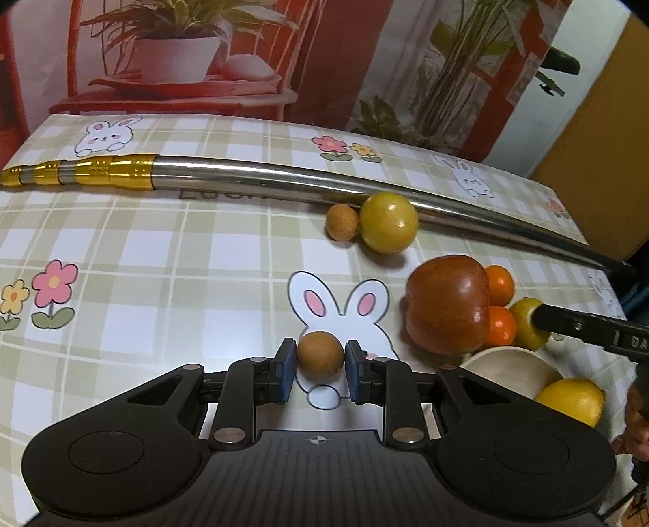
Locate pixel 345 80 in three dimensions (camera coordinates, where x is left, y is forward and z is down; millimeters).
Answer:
(-53, 469, -354)

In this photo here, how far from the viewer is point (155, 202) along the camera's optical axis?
214 mm

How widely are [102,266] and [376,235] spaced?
0.654ft

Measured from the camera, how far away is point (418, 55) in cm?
42.9

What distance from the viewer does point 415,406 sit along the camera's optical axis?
0.242ft

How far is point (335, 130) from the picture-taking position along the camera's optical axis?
0.358m

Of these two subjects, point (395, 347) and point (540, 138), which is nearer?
point (395, 347)

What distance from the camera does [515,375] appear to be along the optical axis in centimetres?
18.9

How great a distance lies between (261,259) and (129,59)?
450mm

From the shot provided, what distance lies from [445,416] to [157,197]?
0.795 ft

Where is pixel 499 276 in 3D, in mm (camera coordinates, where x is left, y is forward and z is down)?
(-153, 222, 2)

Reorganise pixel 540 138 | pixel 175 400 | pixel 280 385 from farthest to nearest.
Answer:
pixel 540 138 → pixel 280 385 → pixel 175 400

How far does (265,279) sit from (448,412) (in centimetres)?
15.0

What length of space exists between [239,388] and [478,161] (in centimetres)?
79.5

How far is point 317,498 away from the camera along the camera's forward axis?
0.139 ft

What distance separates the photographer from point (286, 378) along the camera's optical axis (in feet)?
0.380

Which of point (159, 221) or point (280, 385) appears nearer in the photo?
point (280, 385)

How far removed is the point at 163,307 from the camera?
6.73 inches

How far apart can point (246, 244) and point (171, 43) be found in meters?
0.407

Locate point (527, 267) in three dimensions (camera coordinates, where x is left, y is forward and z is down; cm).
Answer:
(-25.0, 29.6, -0.8)

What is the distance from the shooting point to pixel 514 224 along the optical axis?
0.290 m

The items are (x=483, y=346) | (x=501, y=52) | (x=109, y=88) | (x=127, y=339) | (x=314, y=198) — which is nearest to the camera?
(x=127, y=339)
